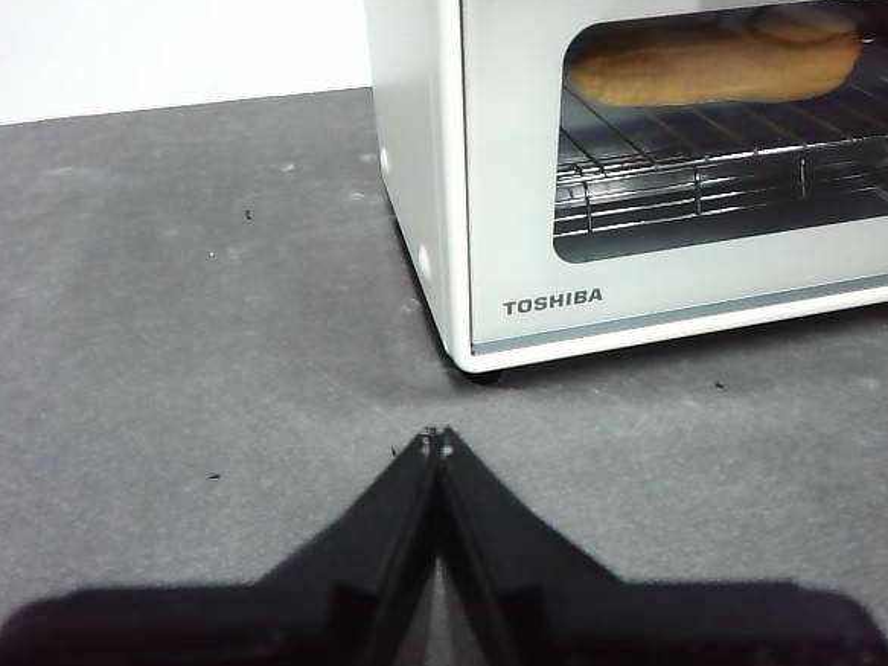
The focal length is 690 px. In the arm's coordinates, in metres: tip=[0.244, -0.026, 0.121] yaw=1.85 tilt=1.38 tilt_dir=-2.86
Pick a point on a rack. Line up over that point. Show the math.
Rack: pixel (853, 147)
Where the gripper would land: below the picture
Error right in the picture ~ 0.170 m
Error up in the picture ~ 0.187 m
Picture right, in the arm's axes = (cos(yaw), sin(yaw)) = (cos(1.85), sin(1.85)) = (-0.276, 0.961)
Picture up, in the arm's axes = (-sin(yaw), cos(yaw)) = (-0.961, -0.276)
Move = error right * picture right + error up * picture up = 0.170 * (-0.276, 0.961) + 0.187 * (-0.961, -0.276) = (-0.227, 0.112) m
Target = tip + move = (0.244, -0.026) + (-0.227, 0.112) = (0.017, 0.086) m
Distance to move = sqrt((-0.227)**2 + 0.112**2) = 0.253 m
Lined up already (within 0.02 m)? 0.253 >= 0.02, so no
